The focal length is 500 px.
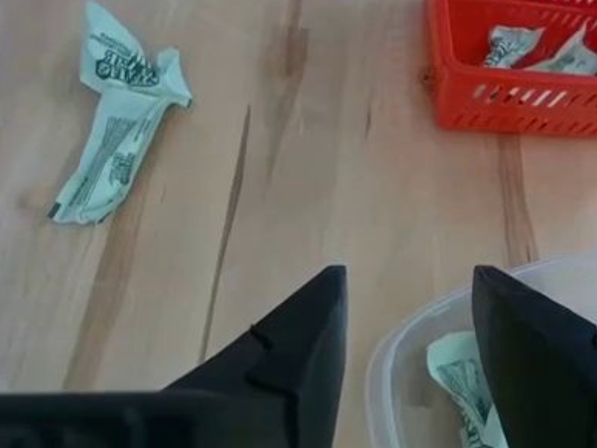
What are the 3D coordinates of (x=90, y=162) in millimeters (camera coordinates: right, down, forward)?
(-83, -25, 216)

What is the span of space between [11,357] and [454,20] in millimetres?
246

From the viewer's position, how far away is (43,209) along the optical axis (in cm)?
21.2

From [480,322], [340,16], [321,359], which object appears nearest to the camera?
[321,359]

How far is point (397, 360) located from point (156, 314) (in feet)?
0.300

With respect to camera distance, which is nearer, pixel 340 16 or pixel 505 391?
pixel 505 391

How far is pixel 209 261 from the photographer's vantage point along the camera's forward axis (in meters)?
0.205

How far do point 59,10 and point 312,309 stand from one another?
23.3 centimetres

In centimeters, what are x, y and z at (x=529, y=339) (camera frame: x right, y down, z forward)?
(3.7, 1.8, 7.6)

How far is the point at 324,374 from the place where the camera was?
78 mm

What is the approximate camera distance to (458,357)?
0.585 feet

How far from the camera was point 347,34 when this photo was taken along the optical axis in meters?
0.254

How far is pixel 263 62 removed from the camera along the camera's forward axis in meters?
0.244

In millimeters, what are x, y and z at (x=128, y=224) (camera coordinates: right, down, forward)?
(-66, 0, 210)

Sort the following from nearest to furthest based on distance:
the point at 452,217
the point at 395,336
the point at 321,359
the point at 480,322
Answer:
1. the point at 321,359
2. the point at 480,322
3. the point at 395,336
4. the point at 452,217

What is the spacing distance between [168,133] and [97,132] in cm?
2.8

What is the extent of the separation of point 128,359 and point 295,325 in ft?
0.432

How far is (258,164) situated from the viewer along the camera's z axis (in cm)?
22.2

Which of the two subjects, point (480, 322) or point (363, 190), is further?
point (363, 190)

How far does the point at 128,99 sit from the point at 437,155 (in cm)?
13.7

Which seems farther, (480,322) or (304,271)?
(304,271)

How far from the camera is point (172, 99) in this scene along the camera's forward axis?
0.226 m

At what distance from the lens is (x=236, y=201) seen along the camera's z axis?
0.707 feet
